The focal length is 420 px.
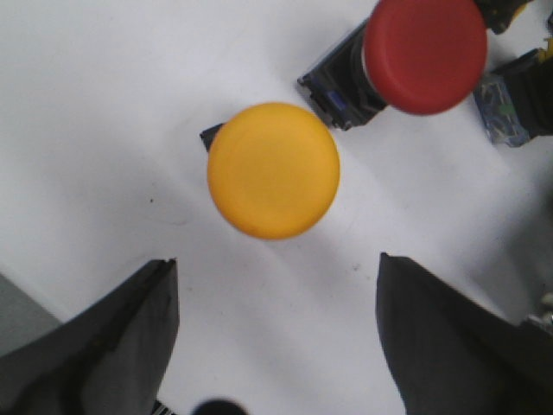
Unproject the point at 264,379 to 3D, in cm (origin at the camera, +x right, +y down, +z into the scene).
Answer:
(-0.6, 9.1, 20.3)

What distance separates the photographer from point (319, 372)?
20.8 centimetres

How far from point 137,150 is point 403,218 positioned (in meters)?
0.128

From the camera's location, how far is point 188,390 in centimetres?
19.6

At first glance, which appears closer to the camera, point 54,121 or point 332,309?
point 54,121

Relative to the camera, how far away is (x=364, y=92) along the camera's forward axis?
14.6 cm

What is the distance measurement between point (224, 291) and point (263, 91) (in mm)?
93

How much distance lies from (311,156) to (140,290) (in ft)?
0.186

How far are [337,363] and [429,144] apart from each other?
0.381 ft

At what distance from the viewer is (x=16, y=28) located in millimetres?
168

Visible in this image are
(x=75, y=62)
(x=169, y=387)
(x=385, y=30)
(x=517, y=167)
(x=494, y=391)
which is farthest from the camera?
(x=517, y=167)

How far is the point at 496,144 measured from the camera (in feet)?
0.703

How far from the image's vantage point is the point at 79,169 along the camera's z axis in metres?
0.178

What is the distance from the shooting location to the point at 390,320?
0.110m

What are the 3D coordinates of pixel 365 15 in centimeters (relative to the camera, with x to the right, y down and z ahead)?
(4.1, -7.9, 19.5)

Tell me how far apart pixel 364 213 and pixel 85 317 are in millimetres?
146

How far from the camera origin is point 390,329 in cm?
11.0

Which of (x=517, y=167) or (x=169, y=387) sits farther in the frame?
(x=517, y=167)

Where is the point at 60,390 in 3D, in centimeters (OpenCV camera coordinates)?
(-3.1, 2.9, 6.1)

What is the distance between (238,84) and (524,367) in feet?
0.497

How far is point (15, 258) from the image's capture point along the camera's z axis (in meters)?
0.176

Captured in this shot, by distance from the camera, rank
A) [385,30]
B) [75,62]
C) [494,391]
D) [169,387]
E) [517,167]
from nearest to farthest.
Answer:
[494,391]
[385,30]
[75,62]
[169,387]
[517,167]

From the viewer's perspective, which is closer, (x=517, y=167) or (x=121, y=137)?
(x=121, y=137)
